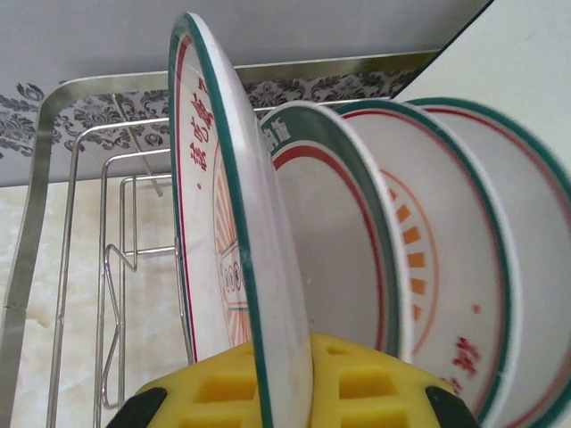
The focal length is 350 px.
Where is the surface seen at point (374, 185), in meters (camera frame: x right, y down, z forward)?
(0.028, -0.010, 0.111)

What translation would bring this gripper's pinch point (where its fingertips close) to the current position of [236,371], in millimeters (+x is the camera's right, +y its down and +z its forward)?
(-10, -5, -23)

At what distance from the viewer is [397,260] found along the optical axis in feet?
0.333

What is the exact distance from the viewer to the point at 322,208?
157 mm

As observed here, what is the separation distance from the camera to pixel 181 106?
137 mm

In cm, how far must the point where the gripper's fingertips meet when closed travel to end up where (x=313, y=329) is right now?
7.1

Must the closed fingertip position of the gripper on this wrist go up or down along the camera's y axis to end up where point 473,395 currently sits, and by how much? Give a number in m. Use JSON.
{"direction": "down", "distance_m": 0.026}

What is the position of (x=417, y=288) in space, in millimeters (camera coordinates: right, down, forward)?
(58, 31, 154)

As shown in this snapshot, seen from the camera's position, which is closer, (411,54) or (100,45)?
(100,45)

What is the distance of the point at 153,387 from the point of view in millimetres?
64

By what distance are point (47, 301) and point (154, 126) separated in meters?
0.155

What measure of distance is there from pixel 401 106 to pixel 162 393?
14.0cm

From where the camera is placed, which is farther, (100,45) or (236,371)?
(100,45)

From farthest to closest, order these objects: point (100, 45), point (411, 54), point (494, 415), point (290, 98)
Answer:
1. point (290, 98)
2. point (411, 54)
3. point (100, 45)
4. point (494, 415)

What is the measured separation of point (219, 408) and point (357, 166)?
0.297ft

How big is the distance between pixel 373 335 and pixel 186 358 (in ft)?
0.573

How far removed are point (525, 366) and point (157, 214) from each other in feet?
0.863

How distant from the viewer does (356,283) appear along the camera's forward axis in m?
0.136

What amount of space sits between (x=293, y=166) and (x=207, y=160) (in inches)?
1.98

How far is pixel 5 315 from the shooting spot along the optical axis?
15.0 cm

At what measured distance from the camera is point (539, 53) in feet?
0.510

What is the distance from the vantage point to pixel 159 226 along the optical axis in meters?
0.290

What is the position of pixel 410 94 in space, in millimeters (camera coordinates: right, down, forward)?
(77, -76, 216)

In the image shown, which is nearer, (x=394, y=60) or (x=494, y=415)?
(x=494, y=415)

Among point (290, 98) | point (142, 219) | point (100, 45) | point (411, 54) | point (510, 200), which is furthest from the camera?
point (142, 219)

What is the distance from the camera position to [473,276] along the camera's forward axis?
126 millimetres

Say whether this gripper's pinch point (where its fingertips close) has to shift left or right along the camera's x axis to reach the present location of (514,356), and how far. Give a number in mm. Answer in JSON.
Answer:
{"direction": "right", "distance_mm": 70}
